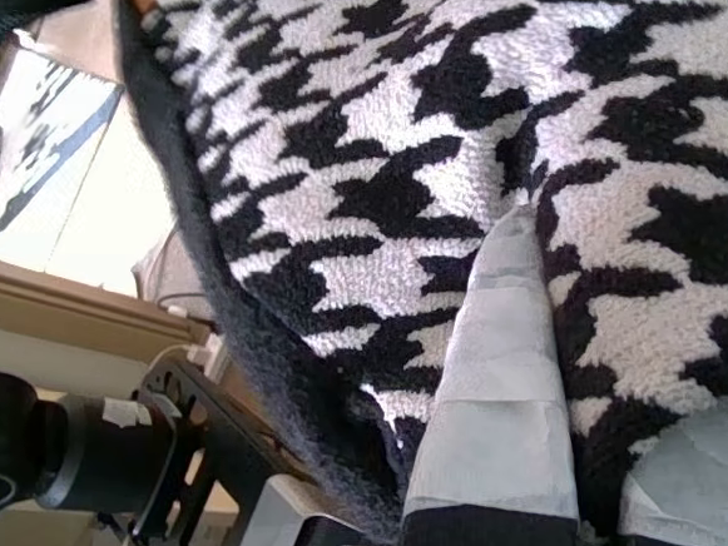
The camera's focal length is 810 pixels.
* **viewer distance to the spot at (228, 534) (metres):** 0.701
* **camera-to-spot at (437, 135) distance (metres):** 0.153
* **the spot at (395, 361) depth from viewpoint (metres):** 0.152
